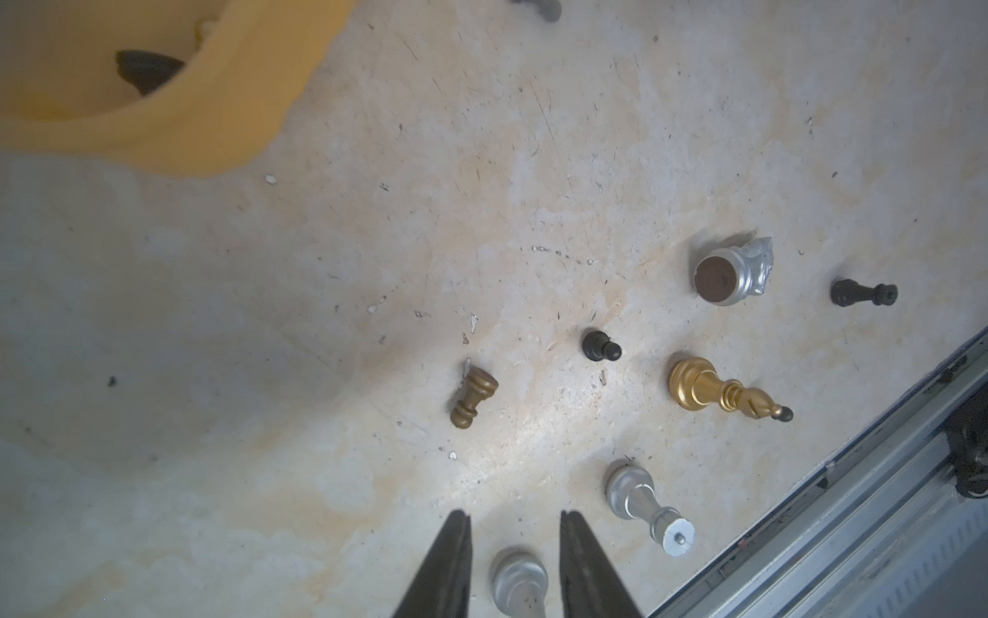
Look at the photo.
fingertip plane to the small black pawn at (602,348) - 85 millimeters
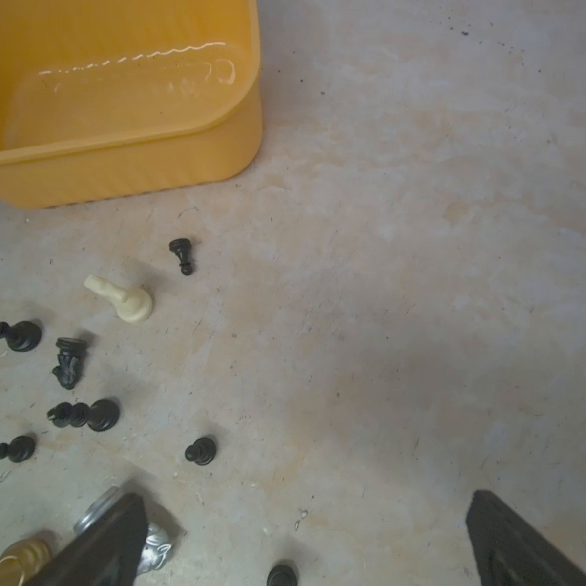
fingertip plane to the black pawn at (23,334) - 132 millimeters
